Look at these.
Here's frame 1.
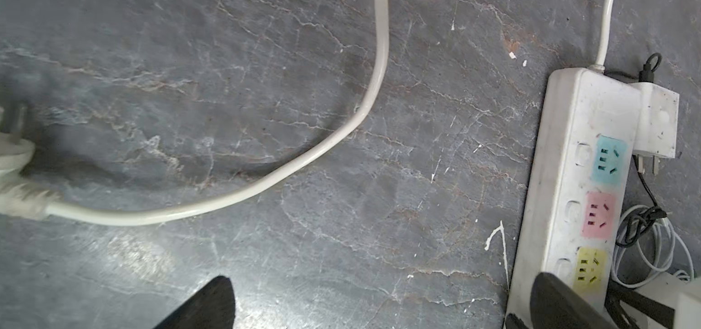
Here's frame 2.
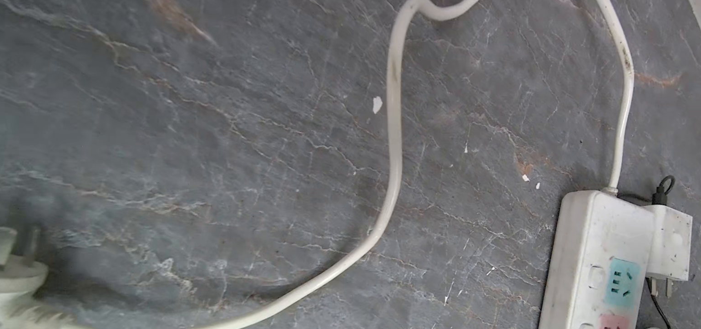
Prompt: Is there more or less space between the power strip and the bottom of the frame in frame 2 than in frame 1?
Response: less

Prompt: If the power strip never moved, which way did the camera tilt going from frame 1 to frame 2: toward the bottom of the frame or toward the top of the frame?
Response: toward the top of the frame

